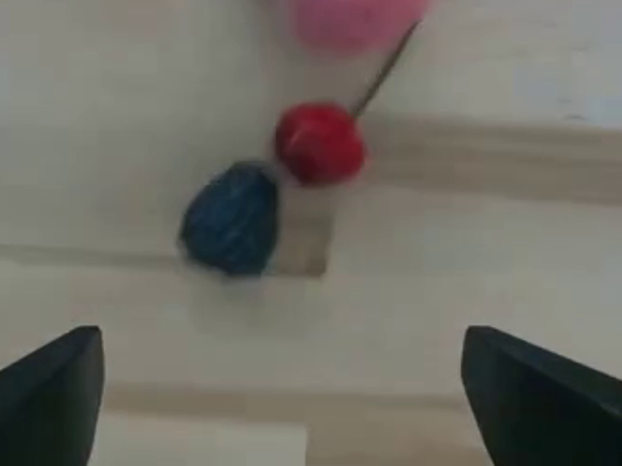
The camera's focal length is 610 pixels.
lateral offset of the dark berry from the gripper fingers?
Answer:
1.4cm to the left.
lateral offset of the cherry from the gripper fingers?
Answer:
0.6cm to the right.
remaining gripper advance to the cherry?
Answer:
About 3.7cm.
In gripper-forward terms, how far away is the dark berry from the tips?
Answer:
About 3.7cm.
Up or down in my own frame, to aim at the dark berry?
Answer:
Up.
